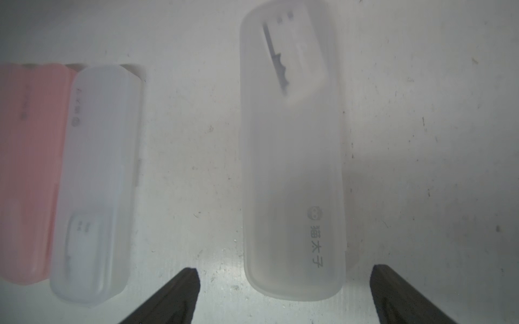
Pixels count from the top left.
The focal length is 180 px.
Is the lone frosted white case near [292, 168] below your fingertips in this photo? No.
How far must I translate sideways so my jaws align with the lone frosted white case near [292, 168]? Maybe 1.5 cm to the right.
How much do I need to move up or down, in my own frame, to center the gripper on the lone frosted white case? Estimate: 2.0 cm up.
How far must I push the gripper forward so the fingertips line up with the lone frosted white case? Approximately 7.0 cm.
